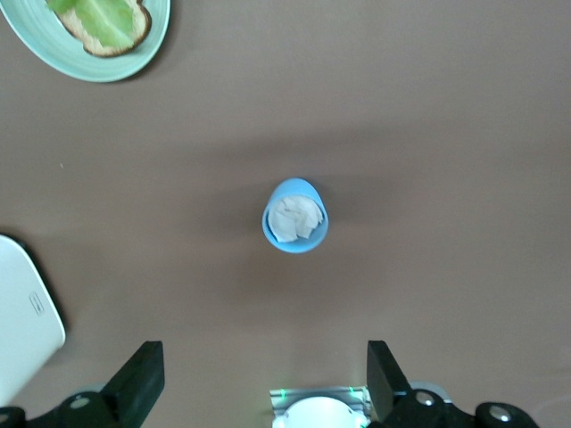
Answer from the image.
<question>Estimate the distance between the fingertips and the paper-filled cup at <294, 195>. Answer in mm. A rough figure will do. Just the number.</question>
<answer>282</answer>
